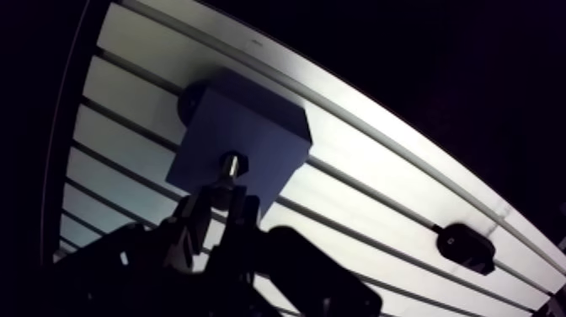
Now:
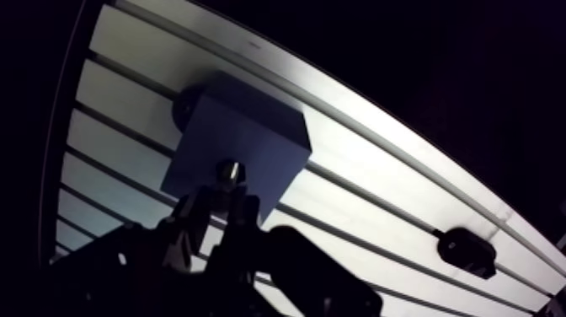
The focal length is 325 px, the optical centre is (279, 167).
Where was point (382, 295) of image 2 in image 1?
[382, 291]
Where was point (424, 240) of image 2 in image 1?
[424, 235]
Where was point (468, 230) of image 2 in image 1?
[467, 226]
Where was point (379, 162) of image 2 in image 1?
[378, 157]
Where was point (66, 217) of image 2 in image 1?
[71, 212]
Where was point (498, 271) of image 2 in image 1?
[496, 268]
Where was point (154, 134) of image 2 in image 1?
[159, 129]
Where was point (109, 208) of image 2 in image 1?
[113, 202]
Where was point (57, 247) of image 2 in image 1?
[61, 241]
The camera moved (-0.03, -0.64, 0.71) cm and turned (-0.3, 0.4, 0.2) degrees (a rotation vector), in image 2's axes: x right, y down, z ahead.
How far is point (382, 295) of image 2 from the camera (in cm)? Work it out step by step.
Match in image 1: (382, 291)
Lens distortion: too large to triangulate
Depth by eye ~ 37.0 cm
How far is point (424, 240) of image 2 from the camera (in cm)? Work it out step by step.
Match in image 1: (424, 235)
Lens distortion: too large to triangulate
Depth by eye ~ 32.5 cm
